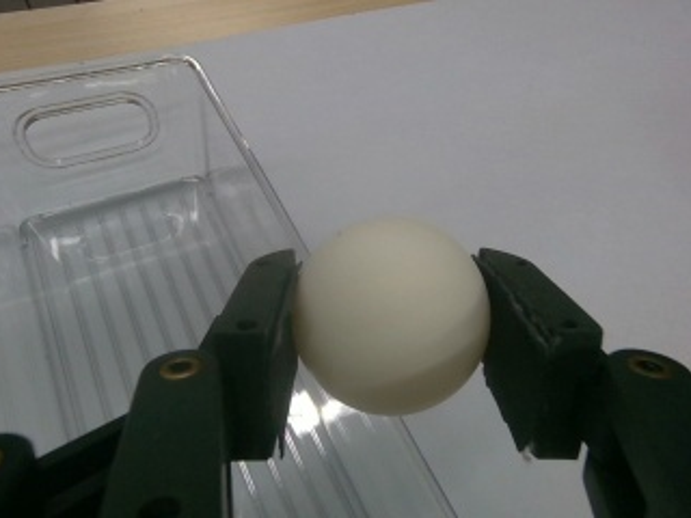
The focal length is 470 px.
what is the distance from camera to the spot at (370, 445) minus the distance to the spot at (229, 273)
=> About -3.3 cm
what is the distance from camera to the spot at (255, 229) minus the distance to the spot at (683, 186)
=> About -7.5 cm
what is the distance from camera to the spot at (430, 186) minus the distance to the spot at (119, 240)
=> About 5.4 cm
